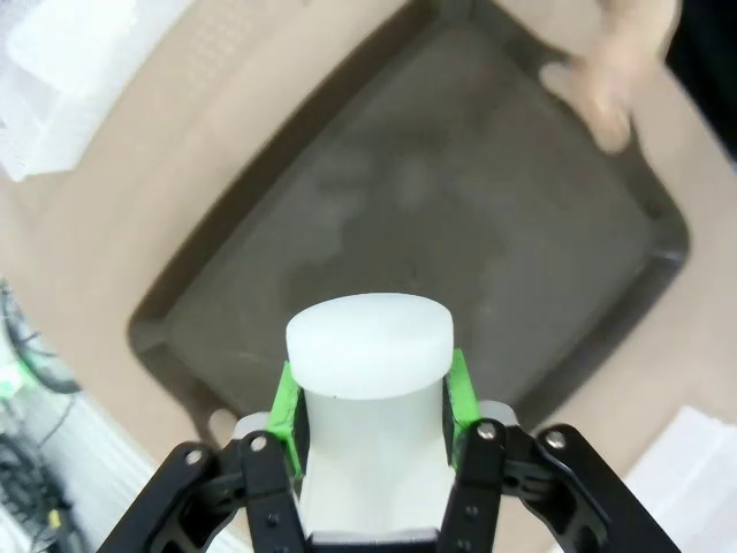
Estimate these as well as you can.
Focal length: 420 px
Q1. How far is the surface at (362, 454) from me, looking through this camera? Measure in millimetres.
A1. around 120 millimetres

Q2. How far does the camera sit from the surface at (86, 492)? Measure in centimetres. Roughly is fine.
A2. around 54 centimetres

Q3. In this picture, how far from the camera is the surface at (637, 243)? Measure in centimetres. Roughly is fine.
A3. around 29 centimetres

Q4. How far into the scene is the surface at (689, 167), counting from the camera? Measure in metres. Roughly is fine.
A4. around 0.28 metres

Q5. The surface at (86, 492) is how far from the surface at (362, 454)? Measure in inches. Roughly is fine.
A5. around 28 inches

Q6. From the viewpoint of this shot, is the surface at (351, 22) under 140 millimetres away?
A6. no

